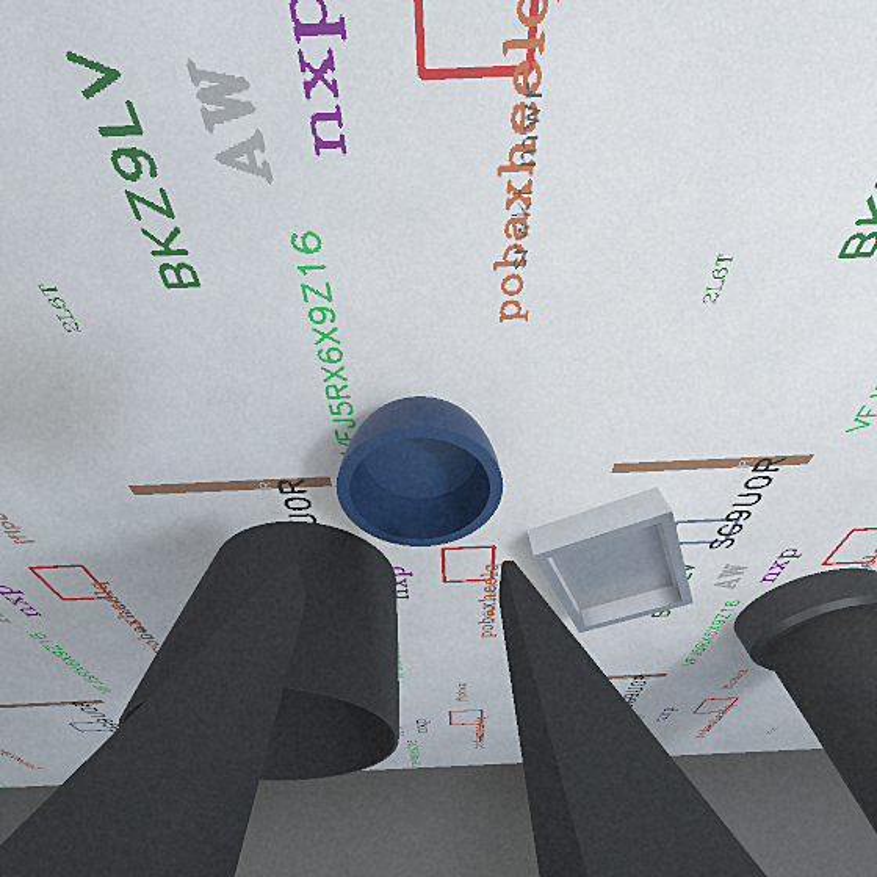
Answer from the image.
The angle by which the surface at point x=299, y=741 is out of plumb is 3 degrees.
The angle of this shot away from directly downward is 37 degrees.
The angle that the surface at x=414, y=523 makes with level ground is 86 degrees.
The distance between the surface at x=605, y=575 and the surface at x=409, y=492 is 12.3 cm.
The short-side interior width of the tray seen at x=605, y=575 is 5.3 cm.
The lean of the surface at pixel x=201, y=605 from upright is 5 degrees.
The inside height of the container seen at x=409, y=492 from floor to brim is 2.1 cm.
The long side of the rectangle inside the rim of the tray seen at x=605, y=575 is 7.3 cm.
